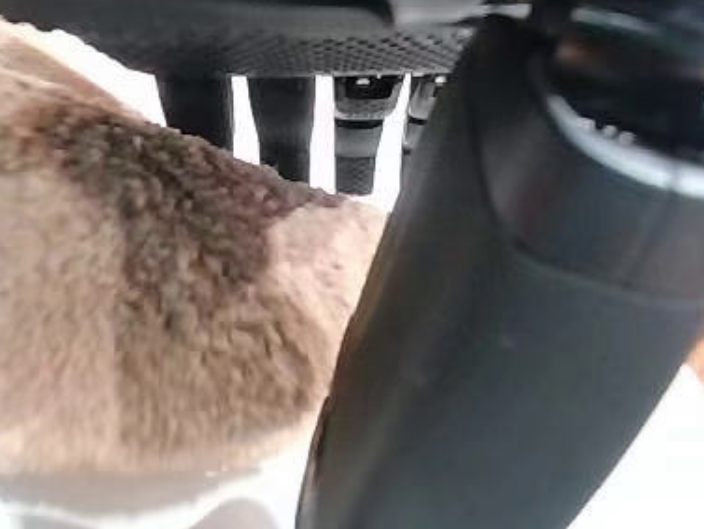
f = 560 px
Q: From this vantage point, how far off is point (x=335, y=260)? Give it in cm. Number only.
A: 10.1
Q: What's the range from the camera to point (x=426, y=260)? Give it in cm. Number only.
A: 6.6
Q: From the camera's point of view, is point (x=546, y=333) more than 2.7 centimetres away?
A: yes
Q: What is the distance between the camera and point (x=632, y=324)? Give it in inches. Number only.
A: 2.3
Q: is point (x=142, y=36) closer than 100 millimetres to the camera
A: yes
